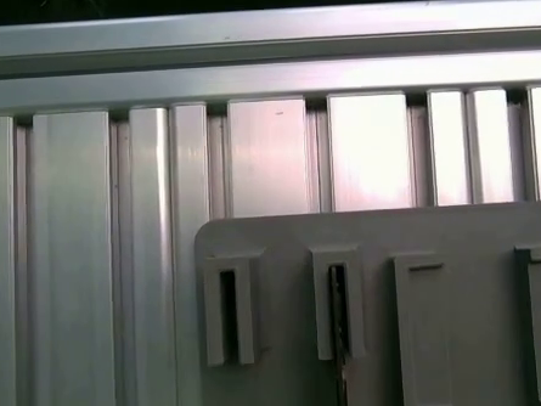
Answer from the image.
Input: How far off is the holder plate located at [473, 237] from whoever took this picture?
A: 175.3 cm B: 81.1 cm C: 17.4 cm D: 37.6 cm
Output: C
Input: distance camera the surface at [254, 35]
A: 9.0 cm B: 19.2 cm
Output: B
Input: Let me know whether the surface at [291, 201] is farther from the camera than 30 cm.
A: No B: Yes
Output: A
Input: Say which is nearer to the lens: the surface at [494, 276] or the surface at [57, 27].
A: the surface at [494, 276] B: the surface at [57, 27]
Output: A
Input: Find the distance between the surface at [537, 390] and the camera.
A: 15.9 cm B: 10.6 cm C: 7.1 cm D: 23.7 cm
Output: A
